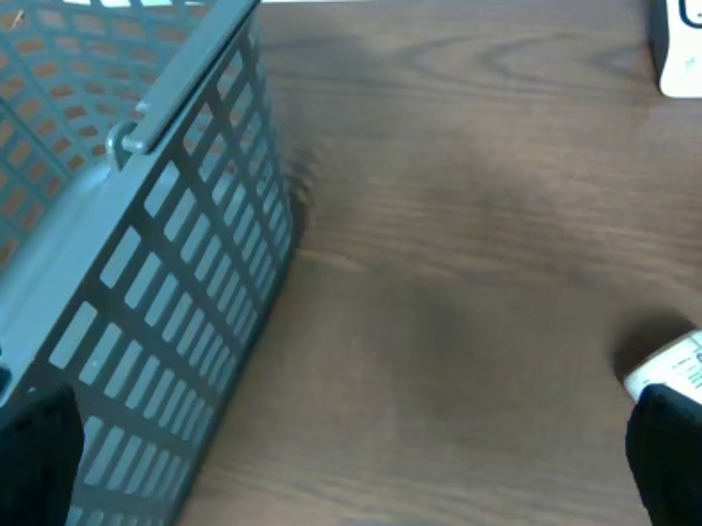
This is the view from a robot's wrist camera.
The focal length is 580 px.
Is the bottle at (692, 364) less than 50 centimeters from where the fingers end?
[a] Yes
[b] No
[a]
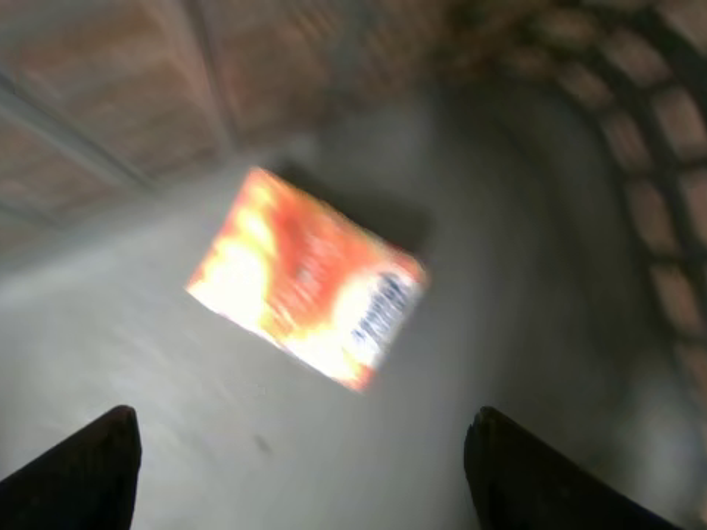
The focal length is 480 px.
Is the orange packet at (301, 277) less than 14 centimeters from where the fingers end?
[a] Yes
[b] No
[a]
